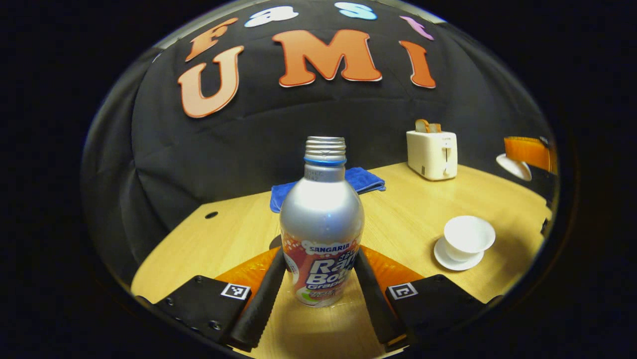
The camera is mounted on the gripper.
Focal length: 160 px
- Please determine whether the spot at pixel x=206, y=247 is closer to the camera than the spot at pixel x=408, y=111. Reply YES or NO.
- YES.
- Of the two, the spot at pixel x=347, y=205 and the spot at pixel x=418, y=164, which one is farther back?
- The spot at pixel x=418, y=164.
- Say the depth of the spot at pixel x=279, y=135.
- Around 0.462 meters.
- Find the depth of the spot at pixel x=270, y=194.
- Around 0.511 meters.
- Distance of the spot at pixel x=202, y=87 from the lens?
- Around 0.342 meters.
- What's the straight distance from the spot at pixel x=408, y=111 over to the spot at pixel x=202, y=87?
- Around 0.744 meters.
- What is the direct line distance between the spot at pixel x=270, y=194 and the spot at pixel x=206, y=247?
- Around 0.290 meters.
